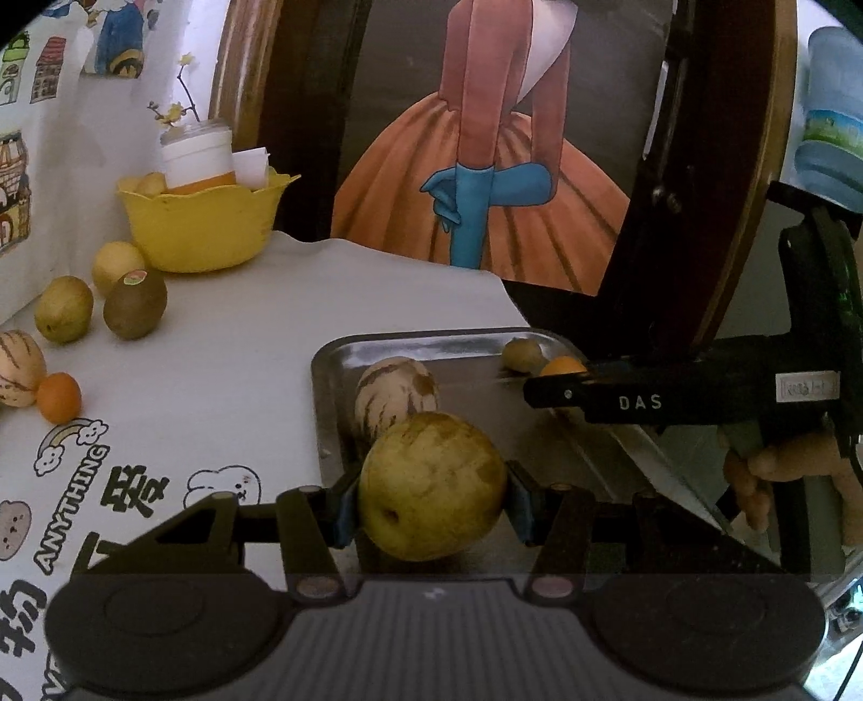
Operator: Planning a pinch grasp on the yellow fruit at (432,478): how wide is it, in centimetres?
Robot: 5.0 centimetres.
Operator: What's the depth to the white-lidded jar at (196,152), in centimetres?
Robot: 29.9 centimetres.
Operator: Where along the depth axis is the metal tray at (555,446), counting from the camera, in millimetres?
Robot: 241 millimetres.
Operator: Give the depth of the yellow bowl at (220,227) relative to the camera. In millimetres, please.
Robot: 329 millimetres.
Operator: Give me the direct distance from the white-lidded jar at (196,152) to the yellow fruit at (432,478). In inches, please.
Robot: 15.4 inches.
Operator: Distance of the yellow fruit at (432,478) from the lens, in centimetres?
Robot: 11.5 centimetres.
